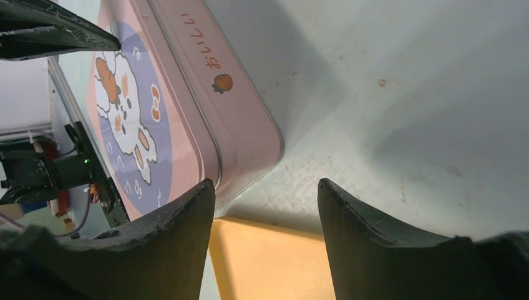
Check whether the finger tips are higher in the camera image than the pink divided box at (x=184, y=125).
no
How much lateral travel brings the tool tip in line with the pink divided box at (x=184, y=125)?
48 mm to the left
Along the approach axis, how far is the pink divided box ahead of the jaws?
30 mm
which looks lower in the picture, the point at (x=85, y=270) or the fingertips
the point at (x=85, y=270)
